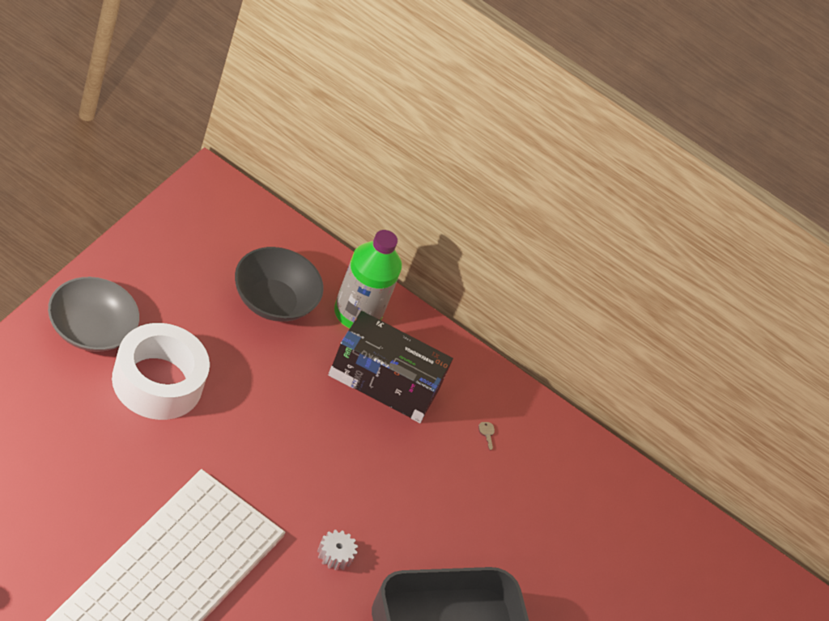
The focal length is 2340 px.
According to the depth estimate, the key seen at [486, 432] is 3.01 metres from the camera.
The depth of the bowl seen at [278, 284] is 3.07 metres.
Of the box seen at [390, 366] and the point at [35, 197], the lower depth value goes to the box seen at [390, 366].
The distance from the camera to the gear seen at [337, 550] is 2.82 metres.
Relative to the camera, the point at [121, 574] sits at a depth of 2.72 metres.
